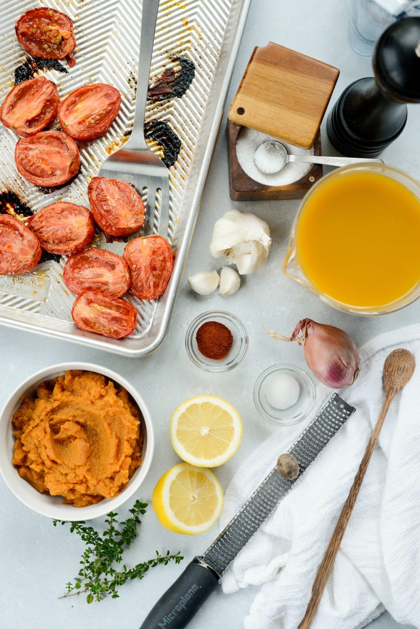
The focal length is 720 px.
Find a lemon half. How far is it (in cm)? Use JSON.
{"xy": [206, 431], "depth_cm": 63.1}
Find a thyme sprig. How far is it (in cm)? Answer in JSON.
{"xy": [109, 555], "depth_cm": 63.6}
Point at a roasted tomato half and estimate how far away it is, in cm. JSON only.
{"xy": [62, 227], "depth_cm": 62.3}
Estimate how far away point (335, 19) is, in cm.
65.5
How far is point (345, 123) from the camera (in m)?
0.61
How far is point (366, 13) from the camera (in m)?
0.63
